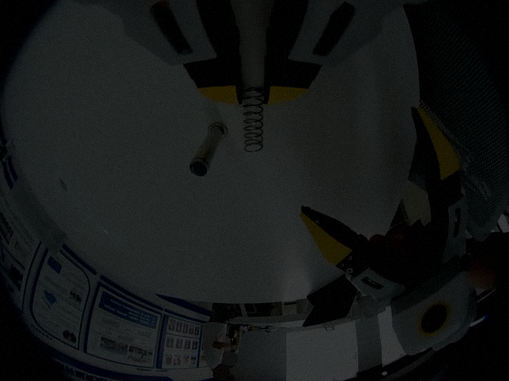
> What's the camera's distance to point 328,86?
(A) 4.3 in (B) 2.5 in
(A) 4.3 in
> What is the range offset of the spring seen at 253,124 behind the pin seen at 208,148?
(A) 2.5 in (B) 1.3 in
(B) 1.3 in
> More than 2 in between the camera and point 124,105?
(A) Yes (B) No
(A) Yes
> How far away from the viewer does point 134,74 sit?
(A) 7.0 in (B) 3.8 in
(B) 3.8 in
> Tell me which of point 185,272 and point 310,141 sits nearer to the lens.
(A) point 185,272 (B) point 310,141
(B) point 310,141
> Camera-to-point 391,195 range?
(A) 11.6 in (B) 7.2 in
(B) 7.2 in
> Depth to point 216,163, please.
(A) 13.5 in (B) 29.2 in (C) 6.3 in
(C) 6.3 in
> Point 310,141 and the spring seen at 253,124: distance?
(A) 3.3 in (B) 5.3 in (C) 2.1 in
(C) 2.1 in
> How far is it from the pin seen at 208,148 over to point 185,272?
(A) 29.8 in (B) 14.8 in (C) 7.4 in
(B) 14.8 in
